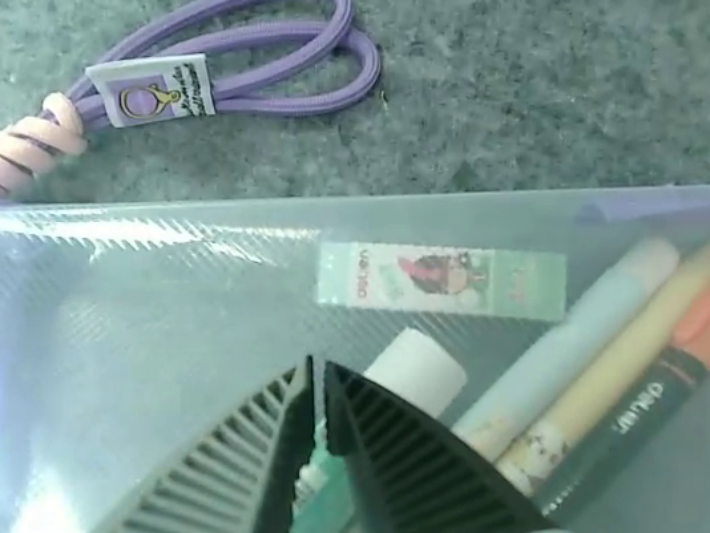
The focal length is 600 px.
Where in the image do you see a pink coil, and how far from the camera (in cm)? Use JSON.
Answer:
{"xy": [5, 156], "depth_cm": 15.4}

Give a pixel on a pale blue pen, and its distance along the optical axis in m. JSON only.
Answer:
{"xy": [577, 342], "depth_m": 0.144}

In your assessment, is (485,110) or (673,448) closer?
(673,448)

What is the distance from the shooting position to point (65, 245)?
166 mm

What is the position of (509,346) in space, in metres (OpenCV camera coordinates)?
(0.039, 0.020, 0.150)

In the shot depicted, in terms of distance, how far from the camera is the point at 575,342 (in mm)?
144

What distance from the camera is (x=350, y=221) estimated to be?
0.167 meters

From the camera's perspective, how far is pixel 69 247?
0.165 metres

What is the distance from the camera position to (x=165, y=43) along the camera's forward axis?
0.184 meters

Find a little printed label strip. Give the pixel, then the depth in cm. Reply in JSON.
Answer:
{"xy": [440, 279], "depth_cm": 15.9}

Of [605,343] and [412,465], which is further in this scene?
[605,343]

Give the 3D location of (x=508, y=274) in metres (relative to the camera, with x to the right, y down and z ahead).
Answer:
(0.039, 0.002, 0.154)

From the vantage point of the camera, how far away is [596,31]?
185 mm

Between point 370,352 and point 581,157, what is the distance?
83 mm

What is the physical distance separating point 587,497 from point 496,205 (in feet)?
0.255

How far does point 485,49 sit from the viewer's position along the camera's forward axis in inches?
7.22

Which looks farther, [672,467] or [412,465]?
[672,467]

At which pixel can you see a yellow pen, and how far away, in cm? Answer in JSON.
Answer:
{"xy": [630, 356], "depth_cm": 14.4}

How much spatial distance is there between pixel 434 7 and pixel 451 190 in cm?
6.1

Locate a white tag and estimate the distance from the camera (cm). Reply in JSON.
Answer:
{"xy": [153, 89], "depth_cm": 16.9}

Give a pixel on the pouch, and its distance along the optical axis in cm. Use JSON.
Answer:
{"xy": [113, 317], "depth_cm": 16.0}

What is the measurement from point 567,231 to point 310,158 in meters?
0.073

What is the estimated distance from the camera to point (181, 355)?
0.514ft
